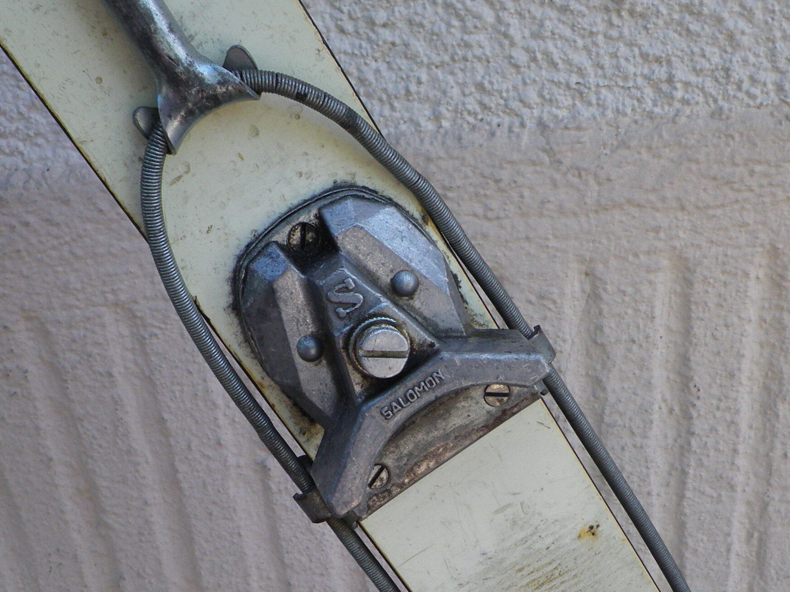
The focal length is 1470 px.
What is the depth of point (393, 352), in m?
0.425
